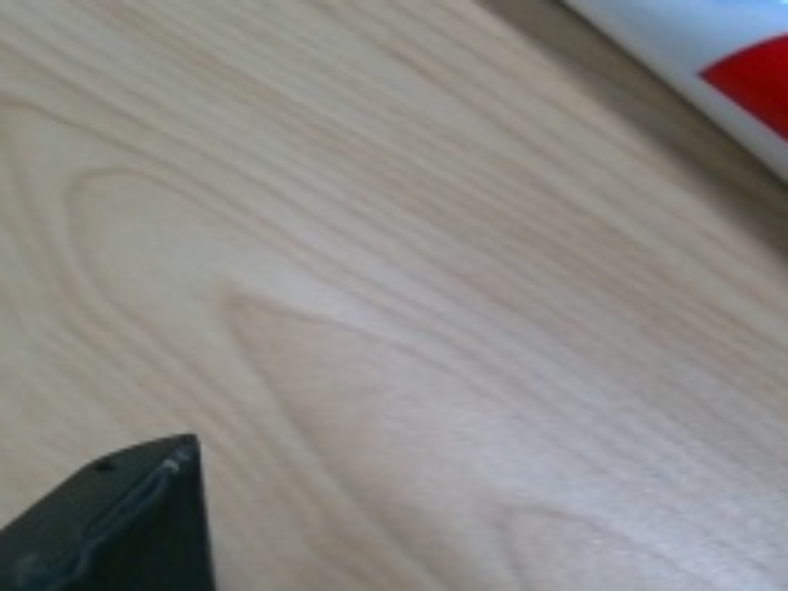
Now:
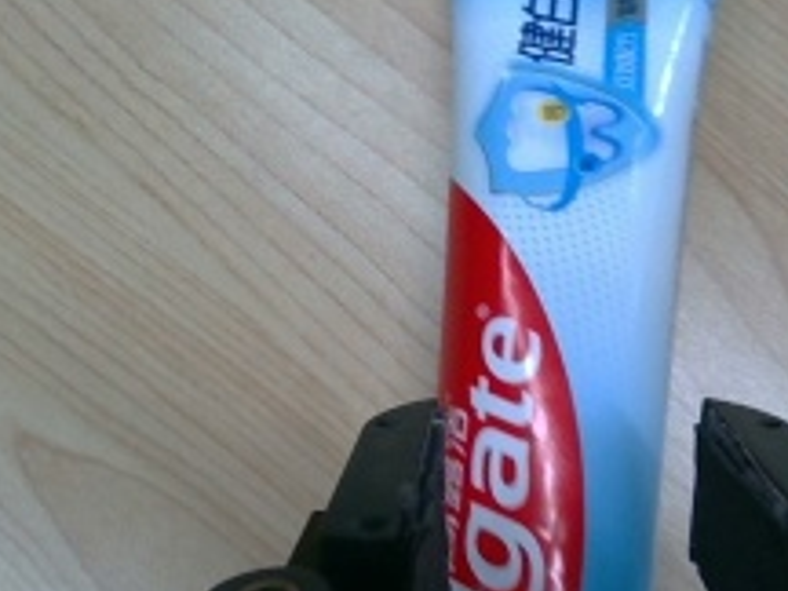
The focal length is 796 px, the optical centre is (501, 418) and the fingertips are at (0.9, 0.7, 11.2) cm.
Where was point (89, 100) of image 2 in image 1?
out of view
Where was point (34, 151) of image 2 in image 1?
[271, 29]
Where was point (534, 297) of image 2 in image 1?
out of view
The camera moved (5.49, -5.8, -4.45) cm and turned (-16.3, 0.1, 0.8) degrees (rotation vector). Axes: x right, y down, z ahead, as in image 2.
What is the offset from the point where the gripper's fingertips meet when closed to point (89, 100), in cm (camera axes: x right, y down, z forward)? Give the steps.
In image 1: out of view, so can't triangulate
Depth ≈ 17.3 cm
Right of the camera ≈ -9.1 cm
Down from the camera ≈ -7.0 cm
From the fingertips = (right, down, depth) - fingertips = (-9.1, -7.0, 17.3) - (0.9, 0.7, 11.2) = (-10.0, -7.7, 6.1) cm
Would closing now pinch that exact spot? no
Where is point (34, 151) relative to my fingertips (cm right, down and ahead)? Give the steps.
In image 1: (271, 29)
Lens distortion: small
Without the rotation = (271, 29) rotated by (16.3, -0.1, -0.8) degrees = (211, -303)
Parallax in y = -303 - 151 = -454 px
Pixels from centre = -303 - 418 = -721 px
Depth = (focal length * move down - pixels from centre * move ahead) / parallax = (796 * (-5.8) - (-721) * (-4.45)) / (-454) = (-4616.8 - 3208.45) / (-454) = -7825.25 / (-454) = 17.2 cm
Right of the camera = (x - centre x) * depth / focal length = (34 - 501) * 17.2 / 796 = -10.1 cm
Down from the camera = (y - centre y) * depth / focal length = (151 - 418) * 17.2 / 796 = -5.8 cm
From the fingertips = (right, down, depth) - fingertips = (-10.1, -5.8, 17.2) - (0.9, 0.7, 11.2) = (-11.0, -6.5, 6.0) cm
Would closing now pinch that exact spot? no
